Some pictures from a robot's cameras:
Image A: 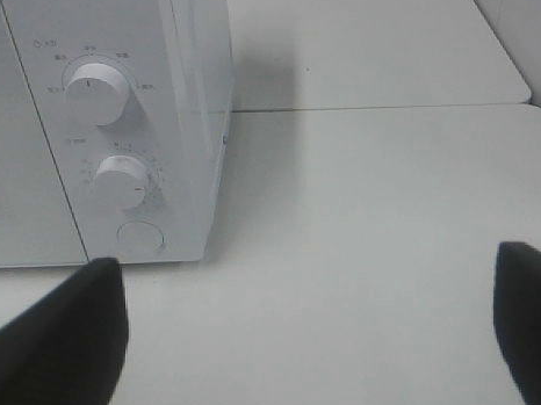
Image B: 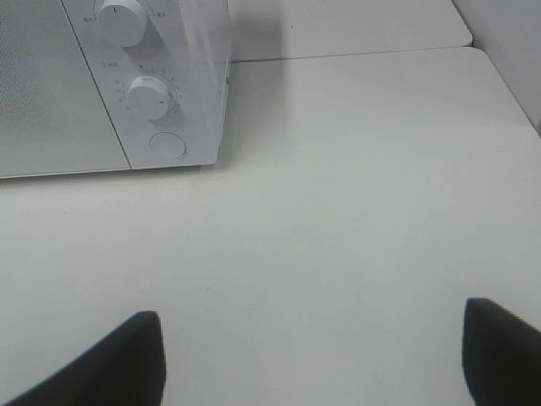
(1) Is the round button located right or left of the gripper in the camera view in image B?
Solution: left
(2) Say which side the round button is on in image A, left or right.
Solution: left
